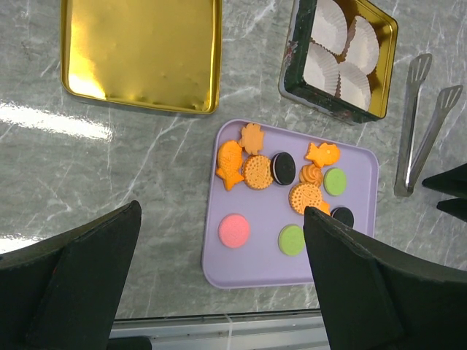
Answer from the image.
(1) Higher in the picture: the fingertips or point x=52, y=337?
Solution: The fingertips.
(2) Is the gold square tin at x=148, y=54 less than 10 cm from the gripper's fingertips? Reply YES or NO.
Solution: NO.
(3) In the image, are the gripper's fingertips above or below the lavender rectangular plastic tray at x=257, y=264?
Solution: Above.
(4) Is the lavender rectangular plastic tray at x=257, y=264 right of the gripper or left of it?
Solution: Right.
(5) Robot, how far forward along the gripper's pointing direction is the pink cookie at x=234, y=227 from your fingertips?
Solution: 10.6 cm.
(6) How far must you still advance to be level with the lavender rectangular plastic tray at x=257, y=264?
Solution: 7.8 cm.
